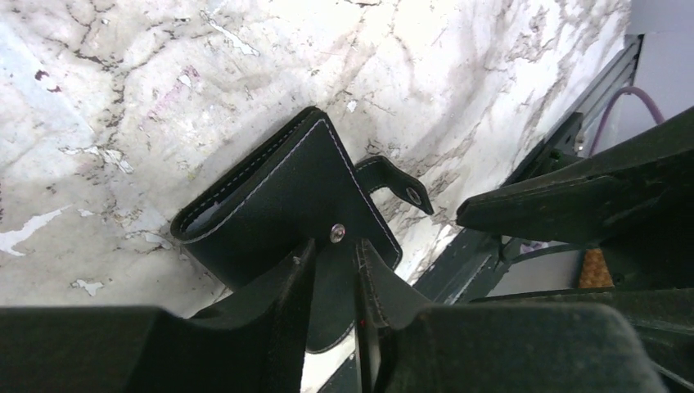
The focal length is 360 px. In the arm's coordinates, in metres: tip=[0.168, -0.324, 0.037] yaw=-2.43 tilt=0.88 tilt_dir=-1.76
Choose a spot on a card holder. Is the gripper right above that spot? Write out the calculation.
Card holder: at (290, 198)
Spot straight below the gripper: (320, 238)
Gap right in the picture ≈ -0.014 m
Gap up in the picture ≈ 0.022 m
Picture right, in the arm's axes = (cos(yaw), sin(yaw)) = (cos(-2.43), sin(-2.43)) = (-0.757, -0.653)
Picture up, in the arm's axes = (-sin(yaw), cos(yaw)) = (0.653, -0.757)
Move = gap right × picture right + gap up × picture up = -0.014 × (-0.757, -0.653) + 0.022 × (0.653, -0.757) = (0.025, -0.008) m
Target = tip + move = (0.168, -0.324) + (0.025, -0.008) = (0.193, -0.332) m
Length of the move = √(0.025² + (-0.008)²) = 0.026 m
Lined up (within 0.02 m)? 0.026 ≥ 0.02, so no
